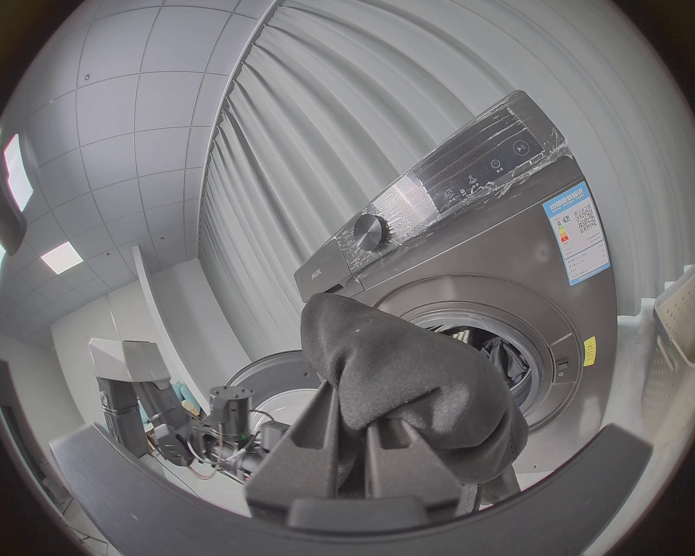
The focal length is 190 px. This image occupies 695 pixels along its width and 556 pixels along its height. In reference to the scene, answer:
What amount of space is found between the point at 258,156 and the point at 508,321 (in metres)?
1.62

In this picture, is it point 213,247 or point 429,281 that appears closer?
point 429,281

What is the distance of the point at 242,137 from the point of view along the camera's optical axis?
1.27 meters

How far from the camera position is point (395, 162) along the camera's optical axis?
74.6 cm

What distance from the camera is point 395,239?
277 mm

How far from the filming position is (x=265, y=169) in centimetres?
116.7

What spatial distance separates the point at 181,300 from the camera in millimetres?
2949

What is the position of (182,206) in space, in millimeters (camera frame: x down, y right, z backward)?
(-1090, -2524, -2173)

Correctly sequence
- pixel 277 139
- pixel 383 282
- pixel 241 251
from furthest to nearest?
pixel 241 251 > pixel 277 139 > pixel 383 282

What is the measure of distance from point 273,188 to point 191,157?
66.10 inches

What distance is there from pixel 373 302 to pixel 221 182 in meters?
2.26

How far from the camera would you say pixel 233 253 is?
2.02m

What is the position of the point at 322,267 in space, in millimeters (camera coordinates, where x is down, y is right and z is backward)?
(-22, -56, -413)

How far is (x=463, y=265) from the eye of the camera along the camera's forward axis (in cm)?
23.5

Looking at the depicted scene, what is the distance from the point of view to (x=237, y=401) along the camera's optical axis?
19.0cm

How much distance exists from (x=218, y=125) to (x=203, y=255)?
2.64m

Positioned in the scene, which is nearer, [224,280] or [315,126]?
[315,126]

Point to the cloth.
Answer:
(406,376)
